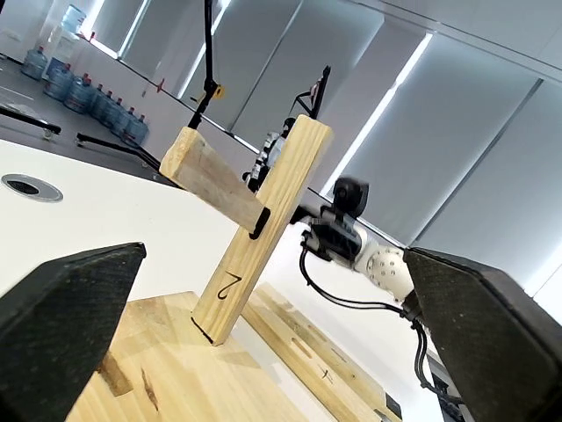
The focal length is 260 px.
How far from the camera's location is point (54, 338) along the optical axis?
6.1 cm

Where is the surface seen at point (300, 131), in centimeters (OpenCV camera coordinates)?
(1.8, -8.7, 23.6)

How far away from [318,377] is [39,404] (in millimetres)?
260

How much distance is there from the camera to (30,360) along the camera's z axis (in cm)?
6.1

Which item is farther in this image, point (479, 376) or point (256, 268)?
point (256, 268)

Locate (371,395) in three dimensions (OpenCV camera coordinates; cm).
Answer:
(10.3, 18.9, 30.6)

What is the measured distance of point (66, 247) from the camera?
0.871 ft

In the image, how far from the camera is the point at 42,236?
25.8 centimetres

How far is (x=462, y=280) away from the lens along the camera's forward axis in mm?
66

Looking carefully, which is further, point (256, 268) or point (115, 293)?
point (256, 268)

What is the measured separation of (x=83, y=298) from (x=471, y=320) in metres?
0.09

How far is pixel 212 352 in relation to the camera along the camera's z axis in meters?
0.21

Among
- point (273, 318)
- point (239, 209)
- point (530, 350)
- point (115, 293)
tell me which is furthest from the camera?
point (273, 318)

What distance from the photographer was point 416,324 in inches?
13.46

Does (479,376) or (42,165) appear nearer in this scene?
(479,376)

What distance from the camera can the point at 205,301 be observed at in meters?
0.23

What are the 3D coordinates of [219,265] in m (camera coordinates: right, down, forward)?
(-0.055, 0.032, 0.236)

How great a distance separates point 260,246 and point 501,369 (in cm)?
18.3

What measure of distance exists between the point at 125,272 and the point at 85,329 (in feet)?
0.06

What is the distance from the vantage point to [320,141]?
230mm

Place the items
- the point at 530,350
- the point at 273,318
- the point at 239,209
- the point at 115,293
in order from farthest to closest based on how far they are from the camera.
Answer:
1. the point at 273,318
2. the point at 239,209
3. the point at 115,293
4. the point at 530,350

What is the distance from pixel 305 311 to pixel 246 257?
0.869 ft

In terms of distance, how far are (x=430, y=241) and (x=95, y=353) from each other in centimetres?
274.0
